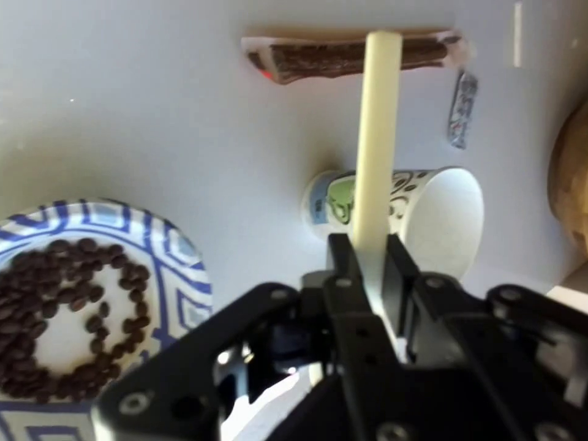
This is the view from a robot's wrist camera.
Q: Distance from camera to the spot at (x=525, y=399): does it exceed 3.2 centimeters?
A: yes
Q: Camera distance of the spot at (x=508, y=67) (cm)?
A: 49.9 centimeters
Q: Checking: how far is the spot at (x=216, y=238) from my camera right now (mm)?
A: 317 millimeters
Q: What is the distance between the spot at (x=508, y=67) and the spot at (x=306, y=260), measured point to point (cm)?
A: 32.6 centimeters
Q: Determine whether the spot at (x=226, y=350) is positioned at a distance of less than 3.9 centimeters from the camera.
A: no
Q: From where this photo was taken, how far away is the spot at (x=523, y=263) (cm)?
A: 61.7 centimeters
